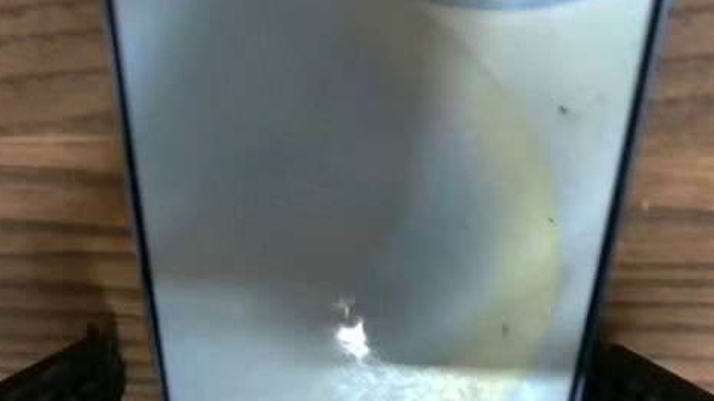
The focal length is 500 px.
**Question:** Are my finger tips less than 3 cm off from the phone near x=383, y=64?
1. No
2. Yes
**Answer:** 1.

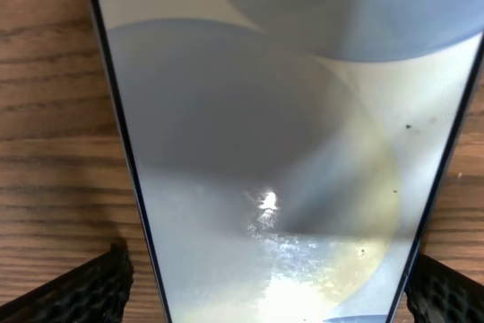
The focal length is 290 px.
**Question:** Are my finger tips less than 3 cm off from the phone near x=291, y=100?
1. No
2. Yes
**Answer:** 1.

